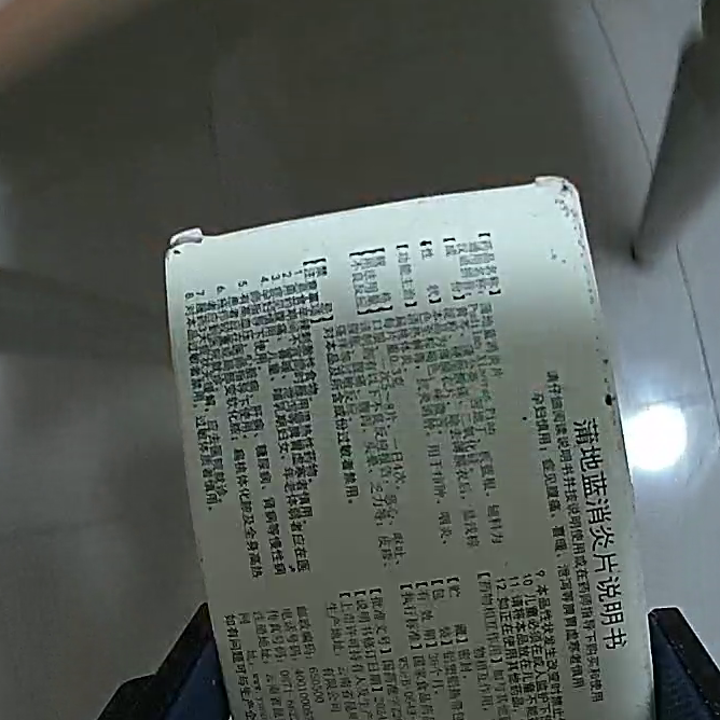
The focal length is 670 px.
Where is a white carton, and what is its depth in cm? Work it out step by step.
Position in the image: (410, 471)
Opposite edges: (209, 600), (634, 534)
Size in pixels = √((634 − 209)² + (600 − 534)²) = 430 px
Actual size ≈ 7.3 cm
Depth = focal length × actual size ÷ size in pixels = 670 × 7.3 ÷ 430 = 11.4 cm
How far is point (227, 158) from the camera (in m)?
0.87
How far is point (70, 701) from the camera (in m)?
0.91
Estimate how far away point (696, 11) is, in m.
0.75
